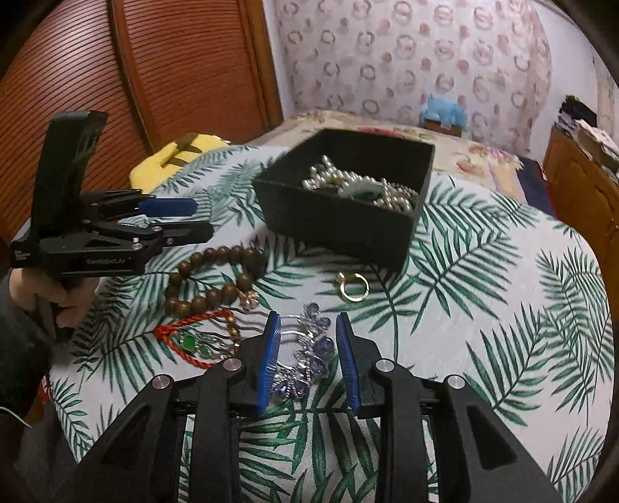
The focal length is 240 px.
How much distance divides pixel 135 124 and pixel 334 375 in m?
1.015

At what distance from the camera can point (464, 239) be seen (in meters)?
0.183

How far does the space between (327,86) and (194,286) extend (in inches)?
85.86

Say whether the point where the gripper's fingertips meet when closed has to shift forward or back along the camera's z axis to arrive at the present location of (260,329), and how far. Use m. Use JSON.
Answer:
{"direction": "forward", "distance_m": 0.029}

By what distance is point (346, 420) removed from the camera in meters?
0.112

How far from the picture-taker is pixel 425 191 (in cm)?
15.8

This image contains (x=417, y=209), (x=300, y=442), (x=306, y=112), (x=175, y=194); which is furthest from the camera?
(x=306, y=112)

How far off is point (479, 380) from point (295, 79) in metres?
2.409

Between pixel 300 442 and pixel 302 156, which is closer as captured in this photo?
pixel 300 442

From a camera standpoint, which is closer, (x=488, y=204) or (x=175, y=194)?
(x=488, y=204)

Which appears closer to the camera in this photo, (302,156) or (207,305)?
(207,305)

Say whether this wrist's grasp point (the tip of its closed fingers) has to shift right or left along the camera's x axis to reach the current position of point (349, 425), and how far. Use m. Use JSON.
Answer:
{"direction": "right", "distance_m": 0.022}

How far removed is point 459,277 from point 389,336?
0.078 metres

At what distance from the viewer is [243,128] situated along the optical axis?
3.593ft

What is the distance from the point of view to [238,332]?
157 mm

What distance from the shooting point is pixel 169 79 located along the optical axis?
0.614m

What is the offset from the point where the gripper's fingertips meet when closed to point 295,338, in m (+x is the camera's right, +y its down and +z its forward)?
(-0.010, 0.014, 0.021)

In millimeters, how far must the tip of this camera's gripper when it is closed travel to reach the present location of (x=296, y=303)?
41

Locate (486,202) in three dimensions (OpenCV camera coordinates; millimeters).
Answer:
(199, -65, 207)

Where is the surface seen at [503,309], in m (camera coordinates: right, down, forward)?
(0.148, 0.037, 0.134)

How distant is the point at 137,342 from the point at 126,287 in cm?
7.7

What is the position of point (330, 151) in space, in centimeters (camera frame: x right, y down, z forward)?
(2.5, -12.7, 25.5)

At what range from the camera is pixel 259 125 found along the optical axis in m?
1.181

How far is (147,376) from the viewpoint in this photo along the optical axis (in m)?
0.138

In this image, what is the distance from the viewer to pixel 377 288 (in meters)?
0.167

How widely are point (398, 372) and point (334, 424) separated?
6.9 cm

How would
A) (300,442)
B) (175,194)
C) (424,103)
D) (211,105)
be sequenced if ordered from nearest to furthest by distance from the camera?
(300,442) → (175,194) → (211,105) → (424,103)
